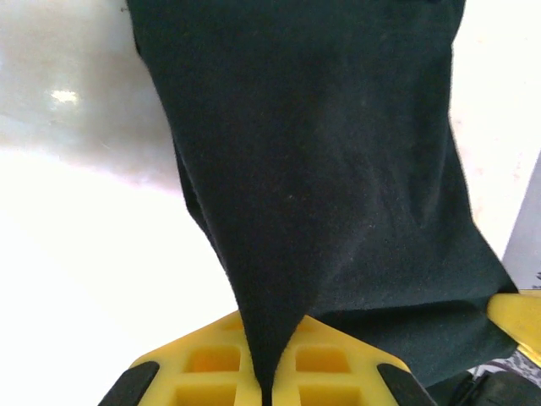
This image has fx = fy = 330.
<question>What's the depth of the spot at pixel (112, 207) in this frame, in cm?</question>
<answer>16.0 centimetres</answer>
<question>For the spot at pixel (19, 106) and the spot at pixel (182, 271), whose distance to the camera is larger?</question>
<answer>the spot at pixel (182, 271)</answer>
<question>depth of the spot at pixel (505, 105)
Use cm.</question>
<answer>38.5 centimetres</answer>
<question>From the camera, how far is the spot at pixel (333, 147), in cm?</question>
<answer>20.5 centimetres</answer>
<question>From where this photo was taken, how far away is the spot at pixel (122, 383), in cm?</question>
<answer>5.7 centimetres</answer>
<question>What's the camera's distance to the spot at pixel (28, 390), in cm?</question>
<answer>16.1 centimetres</answer>
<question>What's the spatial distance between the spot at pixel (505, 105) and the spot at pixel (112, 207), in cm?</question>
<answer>43.7 centimetres</answer>
